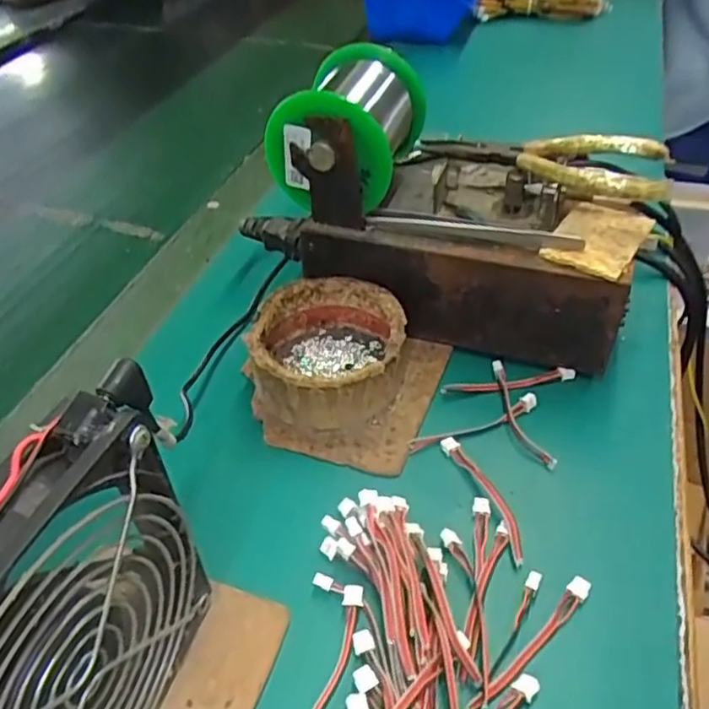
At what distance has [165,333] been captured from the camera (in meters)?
0.42

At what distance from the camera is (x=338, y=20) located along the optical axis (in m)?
0.79

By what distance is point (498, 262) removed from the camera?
1.108 feet

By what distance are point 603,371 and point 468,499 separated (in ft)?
0.37

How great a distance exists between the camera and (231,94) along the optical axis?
34.08 inches

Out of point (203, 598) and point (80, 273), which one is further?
point (80, 273)

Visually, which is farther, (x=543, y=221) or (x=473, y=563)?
(x=543, y=221)

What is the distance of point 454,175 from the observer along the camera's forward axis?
1.209ft

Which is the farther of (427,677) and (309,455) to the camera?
(309,455)

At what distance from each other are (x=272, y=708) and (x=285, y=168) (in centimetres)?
25.7

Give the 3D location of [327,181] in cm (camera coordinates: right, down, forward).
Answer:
(-1.4, -9.3, 34.7)

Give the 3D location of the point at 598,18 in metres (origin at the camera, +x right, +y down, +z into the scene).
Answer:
(0.386, -0.530, 1.024)

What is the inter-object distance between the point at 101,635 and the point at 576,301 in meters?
0.26

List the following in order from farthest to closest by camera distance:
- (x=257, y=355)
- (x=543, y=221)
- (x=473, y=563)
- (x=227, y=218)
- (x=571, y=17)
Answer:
(x=571, y=17), (x=227, y=218), (x=543, y=221), (x=257, y=355), (x=473, y=563)

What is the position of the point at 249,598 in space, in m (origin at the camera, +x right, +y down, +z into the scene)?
(-0.045, 0.105, 0.278)

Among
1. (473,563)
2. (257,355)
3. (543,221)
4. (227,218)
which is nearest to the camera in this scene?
(473,563)

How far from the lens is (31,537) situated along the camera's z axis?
0.17m

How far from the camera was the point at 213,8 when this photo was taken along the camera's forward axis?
4.020 feet

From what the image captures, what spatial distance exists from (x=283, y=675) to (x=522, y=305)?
8.42 inches

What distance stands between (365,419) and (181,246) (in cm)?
21.2

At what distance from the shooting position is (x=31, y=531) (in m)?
0.17

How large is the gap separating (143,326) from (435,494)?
223mm

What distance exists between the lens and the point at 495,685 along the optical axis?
9.69 inches
